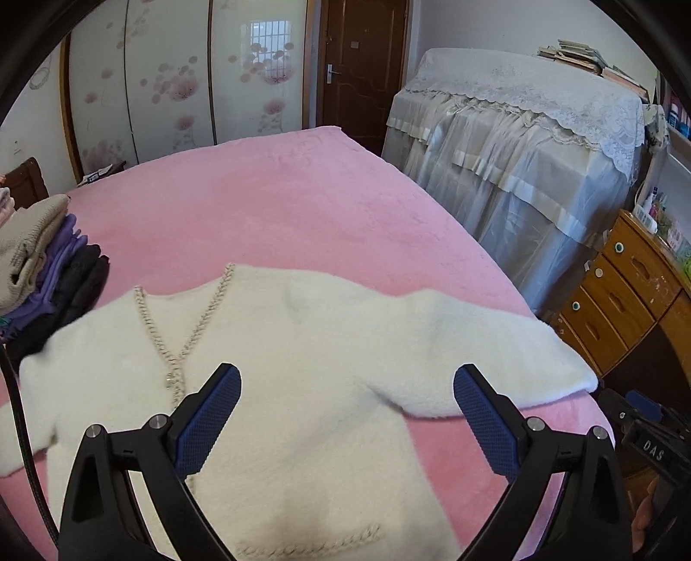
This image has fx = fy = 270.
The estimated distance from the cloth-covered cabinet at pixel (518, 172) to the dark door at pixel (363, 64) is two thousand two hundred seventy-eight millimetres.
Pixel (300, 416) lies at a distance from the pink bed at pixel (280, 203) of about five hundred six millimetres.
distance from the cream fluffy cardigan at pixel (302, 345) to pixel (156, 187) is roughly nine hundred seven millimetres
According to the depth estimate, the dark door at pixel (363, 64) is one thousand nine hundred eighty-four millimetres from the camera.
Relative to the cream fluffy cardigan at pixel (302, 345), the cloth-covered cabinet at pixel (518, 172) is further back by four hundred fifty-four millimetres.
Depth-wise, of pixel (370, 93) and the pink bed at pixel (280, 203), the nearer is the pink bed at pixel (280, 203).
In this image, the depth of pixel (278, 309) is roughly three hundred seventy-four millimetres.
